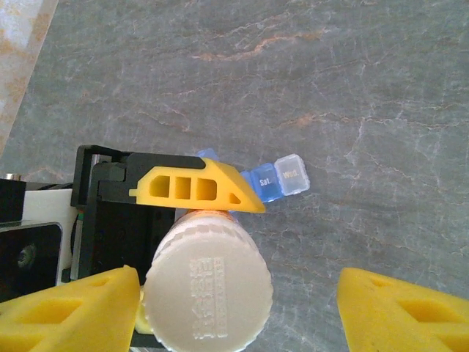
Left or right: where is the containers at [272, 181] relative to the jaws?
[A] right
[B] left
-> [A] right
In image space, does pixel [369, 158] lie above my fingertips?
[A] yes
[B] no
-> [A] yes
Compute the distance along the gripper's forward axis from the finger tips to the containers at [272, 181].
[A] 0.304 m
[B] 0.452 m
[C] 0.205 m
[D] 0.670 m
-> [C] 0.205 m
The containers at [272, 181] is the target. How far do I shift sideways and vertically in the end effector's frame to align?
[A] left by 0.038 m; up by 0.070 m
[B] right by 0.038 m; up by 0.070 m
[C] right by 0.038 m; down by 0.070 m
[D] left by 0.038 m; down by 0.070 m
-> [C] right by 0.038 m; down by 0.070 m
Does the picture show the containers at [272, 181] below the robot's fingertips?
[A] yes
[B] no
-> [B] no
